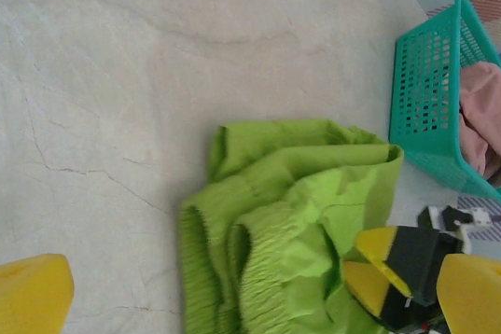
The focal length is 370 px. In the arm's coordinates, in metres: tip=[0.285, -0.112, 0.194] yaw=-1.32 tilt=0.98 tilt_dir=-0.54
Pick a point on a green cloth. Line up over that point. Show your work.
Green cloth: at (269, 231)
Going straight down, the gripper lands at: (33, 232)
Error right in the picture ≈ 0.132 m
Error up in the picture ≈ -0.005 m
Picture right, in the arm's axes = (cos(yaw), sin(yaw)) = (cos(-1.32), sin(-1.32)) = (0.248, -0.969)
Picture up, in the arm's axes = (-sin(yaw), cos(yaw)) = (0.969, 0.248)
Move = error right * picture right + error up * picture up = 0.132 * (0.248, -0.969) + (-0.005) * (0.969, 0.248) = (0.028, -0.129) m
Target = tip + move = (0.285, -0.112) + (0.028, -0.129) = (0.313, -0.241) m
Length of the move = sqrt(0.028^2 + (-0.129)^2) = 0.132 m
Lined up before moving (within 0.02 m)? 0.132 >= 0.02, so no
